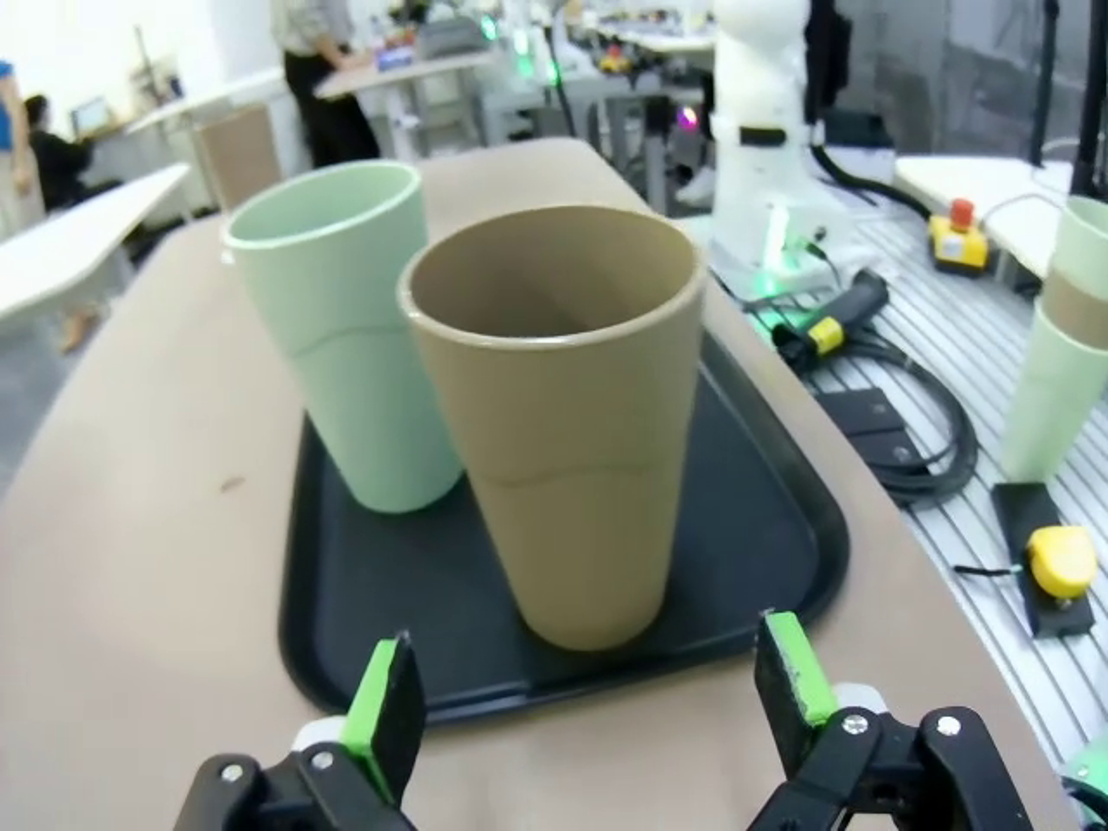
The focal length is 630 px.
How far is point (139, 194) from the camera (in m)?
1.054
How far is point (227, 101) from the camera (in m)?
2.727
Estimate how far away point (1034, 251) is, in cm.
64.6
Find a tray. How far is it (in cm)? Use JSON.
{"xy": [764, 544], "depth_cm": 28.1}
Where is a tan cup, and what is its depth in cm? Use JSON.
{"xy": [556, 315], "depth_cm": 21.9}
